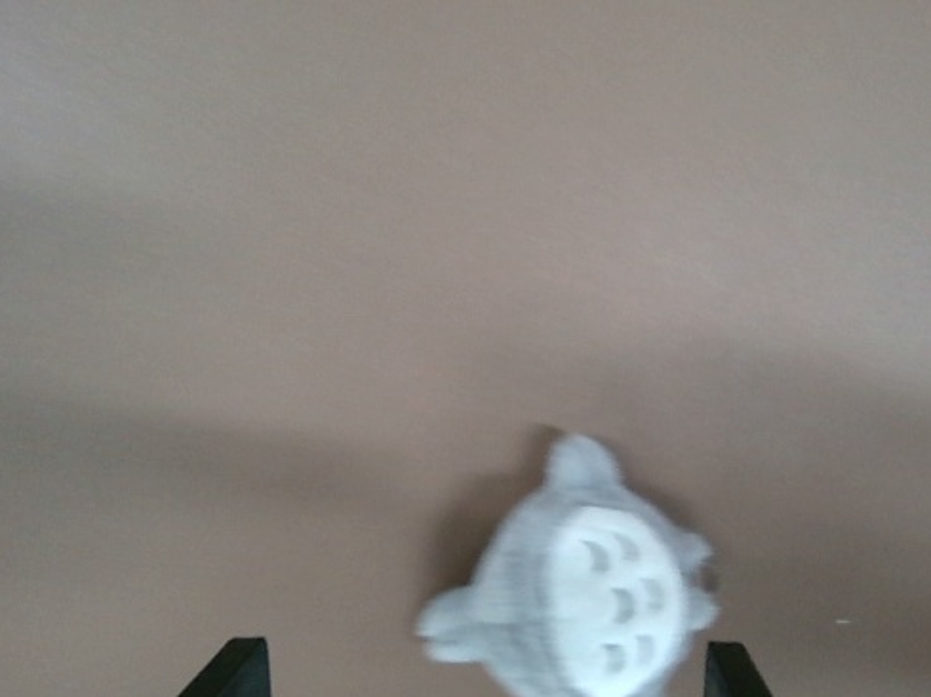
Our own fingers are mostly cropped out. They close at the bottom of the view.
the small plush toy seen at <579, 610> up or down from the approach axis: down
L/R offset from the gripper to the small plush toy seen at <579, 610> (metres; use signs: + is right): 0.027
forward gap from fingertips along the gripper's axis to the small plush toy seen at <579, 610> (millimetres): 100
